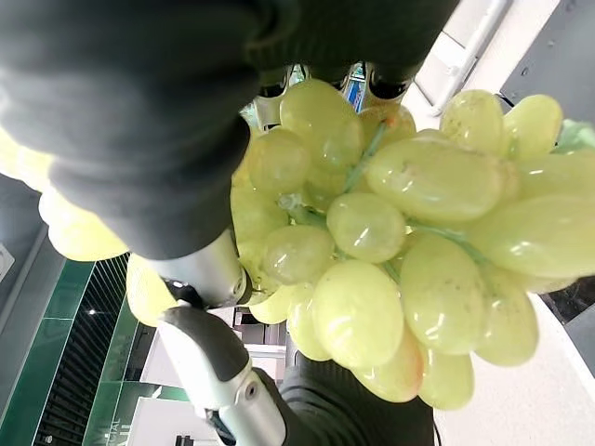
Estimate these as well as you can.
the point at (390, 194)-the point at (130, 198) closer to camera	point at (130, 198)
range to the point at (318, 306) (inches)	3.8
the point at (115, 229) camera range (inches)	2.8
the point at (592, 249) observed depth (inches)	3.0
3D distance between the point at (592, 249) and the point at (390, 194) (inches)	2.1
line length the point at (115, 229) to the point at (318, 306) (inches)	2.5
